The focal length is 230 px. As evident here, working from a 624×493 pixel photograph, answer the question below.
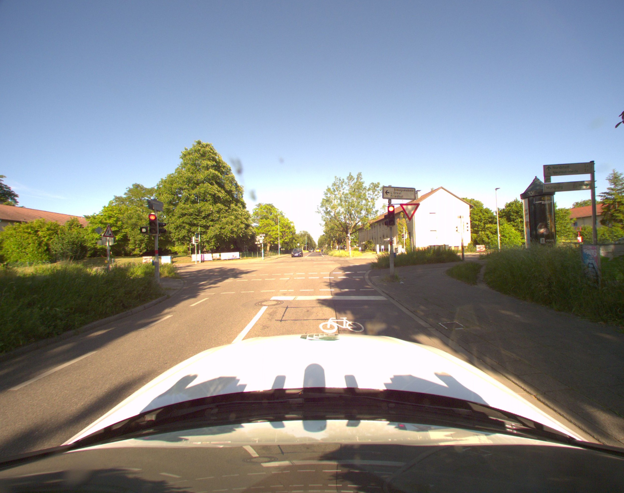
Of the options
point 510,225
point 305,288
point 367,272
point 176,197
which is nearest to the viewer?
point 305,288

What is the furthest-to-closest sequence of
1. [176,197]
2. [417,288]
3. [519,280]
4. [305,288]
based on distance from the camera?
[176,197], [305,288], [417,288], [519,280]

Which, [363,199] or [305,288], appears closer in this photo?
[305,288]

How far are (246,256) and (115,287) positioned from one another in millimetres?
29487

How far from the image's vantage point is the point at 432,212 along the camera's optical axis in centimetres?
3694

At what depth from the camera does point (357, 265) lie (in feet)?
59.0

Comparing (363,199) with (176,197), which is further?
(363,199)

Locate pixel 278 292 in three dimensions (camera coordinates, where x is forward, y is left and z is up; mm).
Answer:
(7665, 1233, -1549)

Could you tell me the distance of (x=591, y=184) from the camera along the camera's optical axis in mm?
5186

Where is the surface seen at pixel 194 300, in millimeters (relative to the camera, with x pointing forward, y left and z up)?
(7310, 3805, -1711)

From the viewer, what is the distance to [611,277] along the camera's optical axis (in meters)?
4.82

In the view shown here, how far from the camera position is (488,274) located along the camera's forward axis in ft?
24.7

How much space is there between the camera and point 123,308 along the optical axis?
601 cm

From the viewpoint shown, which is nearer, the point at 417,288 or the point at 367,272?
the point at 417,288

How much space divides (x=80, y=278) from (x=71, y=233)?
43481mm

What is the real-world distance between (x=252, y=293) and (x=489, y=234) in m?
38.3

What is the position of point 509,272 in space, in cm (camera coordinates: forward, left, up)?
(659, -544, -77)

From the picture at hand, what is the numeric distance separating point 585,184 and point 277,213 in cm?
5304

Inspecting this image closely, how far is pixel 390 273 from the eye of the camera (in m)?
11.6

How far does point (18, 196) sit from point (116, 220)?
42.3 meters

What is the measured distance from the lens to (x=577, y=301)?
4600mm

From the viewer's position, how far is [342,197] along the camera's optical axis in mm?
33186

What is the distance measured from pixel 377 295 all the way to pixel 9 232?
4708 centimetres
